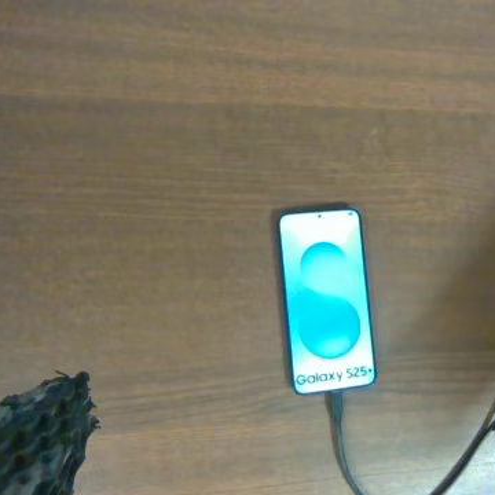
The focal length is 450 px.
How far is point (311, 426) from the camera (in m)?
0.392
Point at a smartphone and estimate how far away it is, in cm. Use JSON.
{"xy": [319, 234], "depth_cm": 39.6}
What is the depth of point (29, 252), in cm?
36.0
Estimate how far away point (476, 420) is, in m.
0.421
